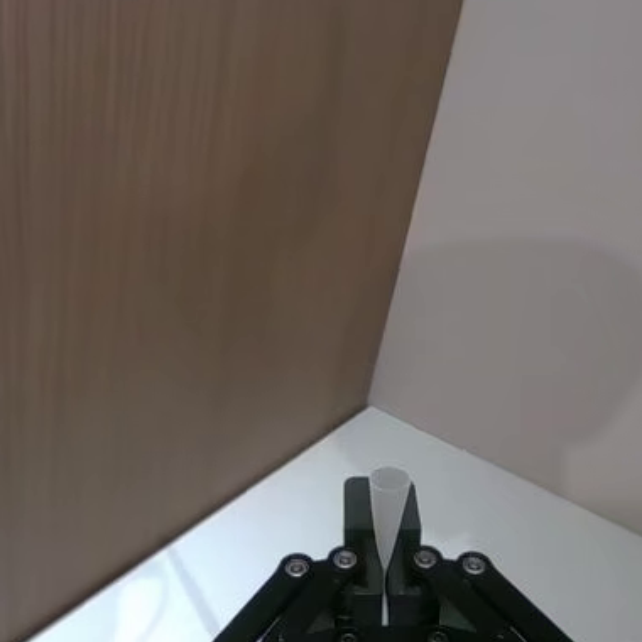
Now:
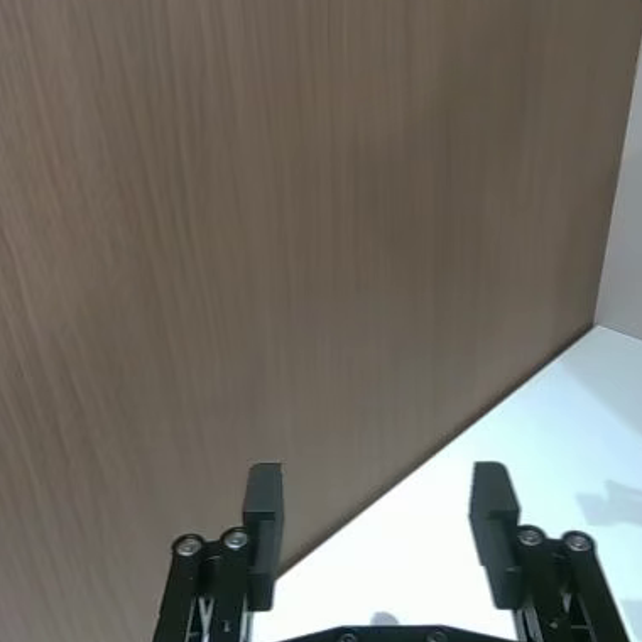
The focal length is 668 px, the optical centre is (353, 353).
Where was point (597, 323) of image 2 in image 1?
[370, 404]
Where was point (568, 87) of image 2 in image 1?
[360, 189]
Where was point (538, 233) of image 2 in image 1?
[323, 315]
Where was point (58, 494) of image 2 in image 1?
out of view
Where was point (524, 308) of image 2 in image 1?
[305, 382]
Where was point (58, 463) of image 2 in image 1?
out of view
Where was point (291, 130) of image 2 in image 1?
[92, 188]
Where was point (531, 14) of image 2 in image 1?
[332, 122]
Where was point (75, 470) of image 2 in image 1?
out of view
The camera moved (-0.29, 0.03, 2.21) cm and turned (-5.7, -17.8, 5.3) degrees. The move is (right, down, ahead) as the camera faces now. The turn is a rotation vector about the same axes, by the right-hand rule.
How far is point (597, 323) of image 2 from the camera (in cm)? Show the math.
In image 1: (370, 404)
Lens distortion: small
Corrected for the turn = (370, 404) rotated by (5.7, 17.8, -5.3) degrees = (588, 326)
Parallax in x = 588 - 597 = -9 px, too small to triangulate
Depth ≈ 75.1 cm
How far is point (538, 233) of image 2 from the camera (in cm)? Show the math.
In image 1: (323, 315)
Lens distortion: small
Corrected for the turn = (323, 315) rotated by (5.7, 17.8, -5.3) degrees = (529, 238)
Parallax in x = 529 - 538 = -9 px, too small to triangulate
Depth ≈ 58.1 cm
